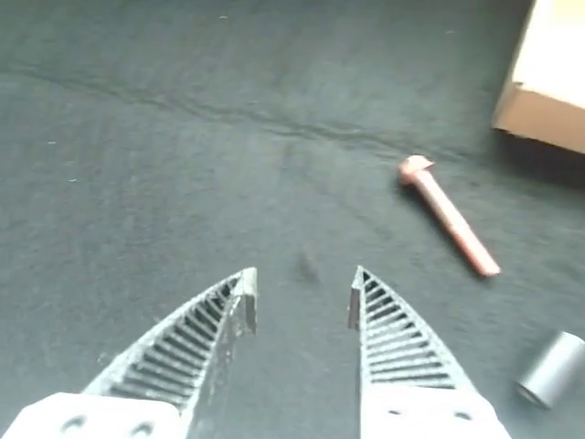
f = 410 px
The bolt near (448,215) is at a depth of 22.4 centimetres.
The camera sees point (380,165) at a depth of 23.5 centimetres.
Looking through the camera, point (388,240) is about 22.0 centimetres away.
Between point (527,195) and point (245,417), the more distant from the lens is point (527,195).
